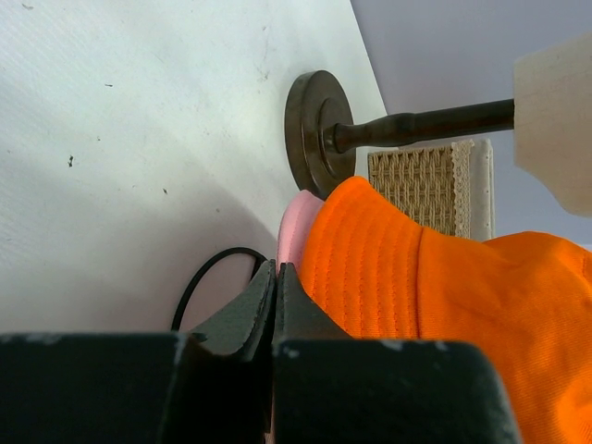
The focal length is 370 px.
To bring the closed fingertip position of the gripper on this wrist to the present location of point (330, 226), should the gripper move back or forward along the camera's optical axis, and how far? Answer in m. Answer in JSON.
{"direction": "forward", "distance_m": 0.031}

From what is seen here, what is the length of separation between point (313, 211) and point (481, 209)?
424mm

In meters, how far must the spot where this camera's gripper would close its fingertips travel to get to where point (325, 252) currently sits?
0.029

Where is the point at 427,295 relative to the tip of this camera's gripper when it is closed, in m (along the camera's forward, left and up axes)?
(0.010, -0.064, -0.013)

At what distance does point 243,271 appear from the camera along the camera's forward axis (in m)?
0.307

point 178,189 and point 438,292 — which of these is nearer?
point 438,292

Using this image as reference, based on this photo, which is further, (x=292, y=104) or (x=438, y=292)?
(x=292, y=104)

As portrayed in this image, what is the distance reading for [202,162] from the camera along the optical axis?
0.870ft

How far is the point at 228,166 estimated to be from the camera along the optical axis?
0.291 meters

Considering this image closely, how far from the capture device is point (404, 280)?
6.56 inches

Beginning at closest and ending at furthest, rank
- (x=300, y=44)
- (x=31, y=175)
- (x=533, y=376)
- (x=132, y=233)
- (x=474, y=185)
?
(x=533, y=376), (x=31, y=175), (x=132, y=233), (x=300, y=44), (x=474, y=185)

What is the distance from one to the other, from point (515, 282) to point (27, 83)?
24.0 cm

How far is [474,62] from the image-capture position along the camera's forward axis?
584 mm

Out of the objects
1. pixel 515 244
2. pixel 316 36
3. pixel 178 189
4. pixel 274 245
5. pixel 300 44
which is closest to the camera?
pixel 515 244

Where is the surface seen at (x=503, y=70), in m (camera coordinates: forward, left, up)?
(0.582, -0.340, 0.252)

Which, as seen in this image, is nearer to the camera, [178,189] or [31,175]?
[31,175]

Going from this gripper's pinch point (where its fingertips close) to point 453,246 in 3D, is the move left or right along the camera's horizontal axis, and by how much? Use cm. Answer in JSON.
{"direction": "right", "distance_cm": 8.5}

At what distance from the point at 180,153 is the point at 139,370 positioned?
0.234m

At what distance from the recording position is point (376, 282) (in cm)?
16.6

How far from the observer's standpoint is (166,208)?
0.235 m

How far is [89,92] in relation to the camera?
191mm

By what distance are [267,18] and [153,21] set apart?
148 millimetres

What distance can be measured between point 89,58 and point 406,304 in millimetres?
204

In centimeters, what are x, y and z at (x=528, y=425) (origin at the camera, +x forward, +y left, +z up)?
(13.3, -8.7, -7.4)

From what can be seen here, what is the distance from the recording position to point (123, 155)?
20.9 centimetres

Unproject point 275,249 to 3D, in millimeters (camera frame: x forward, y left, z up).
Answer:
(350, 18, -22)

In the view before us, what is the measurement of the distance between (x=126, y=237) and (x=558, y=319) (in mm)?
218
